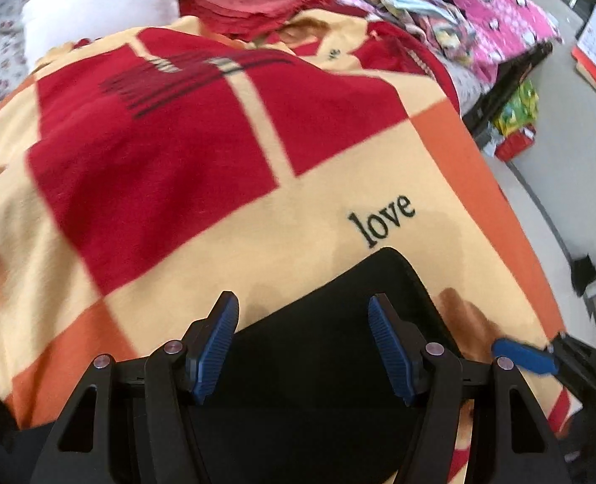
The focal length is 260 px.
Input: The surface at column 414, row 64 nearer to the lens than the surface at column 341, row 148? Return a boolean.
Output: False
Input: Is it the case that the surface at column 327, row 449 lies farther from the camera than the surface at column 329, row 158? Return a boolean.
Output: False
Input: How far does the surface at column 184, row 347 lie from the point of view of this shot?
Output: Around 76 mm
